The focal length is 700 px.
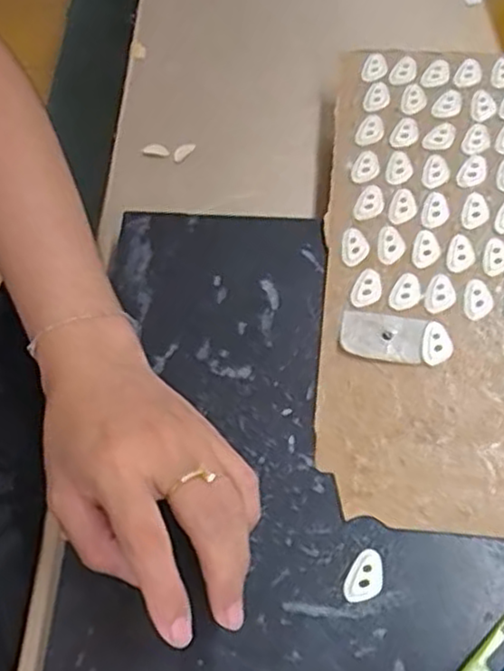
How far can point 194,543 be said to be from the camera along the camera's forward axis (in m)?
0.296

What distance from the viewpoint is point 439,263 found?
40.9 centimetres

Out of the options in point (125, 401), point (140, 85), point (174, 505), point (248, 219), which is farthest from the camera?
point (140, 85)

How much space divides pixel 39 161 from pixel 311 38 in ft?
0.863

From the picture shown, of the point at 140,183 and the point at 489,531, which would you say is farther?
the point at 140,183

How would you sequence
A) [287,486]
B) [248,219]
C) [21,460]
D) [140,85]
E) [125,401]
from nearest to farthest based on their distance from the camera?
[125,401] < [287,486] < [21,460] < [248,219] < [140,85]

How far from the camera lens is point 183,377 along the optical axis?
396mm

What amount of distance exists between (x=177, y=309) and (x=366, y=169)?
0.496 feet

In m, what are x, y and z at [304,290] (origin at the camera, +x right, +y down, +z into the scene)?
(0.032, -0.027, 0.415)

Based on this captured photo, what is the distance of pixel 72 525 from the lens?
32.3 centimetres

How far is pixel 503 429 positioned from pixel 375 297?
0.102 m

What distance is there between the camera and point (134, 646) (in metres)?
0.335

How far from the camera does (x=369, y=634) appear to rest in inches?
13.10

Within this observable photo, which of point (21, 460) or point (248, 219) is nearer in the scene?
point (21, 460)

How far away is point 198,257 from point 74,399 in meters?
0.132

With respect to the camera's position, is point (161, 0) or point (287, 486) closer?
point (287, 486)

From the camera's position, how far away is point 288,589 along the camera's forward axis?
13.54 inches

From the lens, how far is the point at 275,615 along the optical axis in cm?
33.9

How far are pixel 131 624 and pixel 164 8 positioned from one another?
0.459 meters

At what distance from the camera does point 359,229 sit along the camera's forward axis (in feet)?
1.390

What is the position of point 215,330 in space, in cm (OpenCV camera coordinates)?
(-2.1, -0.3, 40.7)

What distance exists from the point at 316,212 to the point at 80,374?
0.624 feet

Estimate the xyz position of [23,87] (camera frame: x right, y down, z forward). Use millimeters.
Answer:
(-133, -145, 409)
